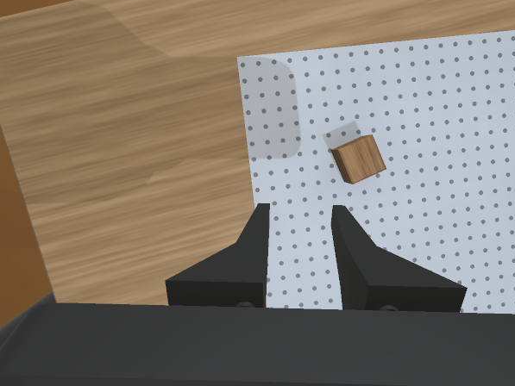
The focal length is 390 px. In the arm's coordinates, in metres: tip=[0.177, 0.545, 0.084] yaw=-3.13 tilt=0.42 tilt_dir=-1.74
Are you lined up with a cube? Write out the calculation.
Cube: pixel (358, 159)
Spot straight below the gripper: (279, 189)
Gap right in the image ≈ 0.048 m
Gap up in the image ≈ 0.022 m
Image right, in the arm's axes = (cos(yaw), sin(yaw)) = (cos(-3.13), sin(-3.13)) = (-1.000, -0.012)
Image up, in the arm's axes = (-sin(yaw), cos(yaw)) = (0.012, -1.000)
Move = gap right × image right + gap up × image up = 0.048 × (-1.000, -0.012) + 0.022 × (0.012, -1.000) = (-0.048, -0.023) m
Target = tip + move = (0.177, 0.545) + (-0.048, -0.023) = (0.129, 0.522) m
Distance to move = √((-0.048)² + (-0.023)²) = 0.053 m
Lined up (within 0.02 m)? 0.053 ≥ 0.02, so no
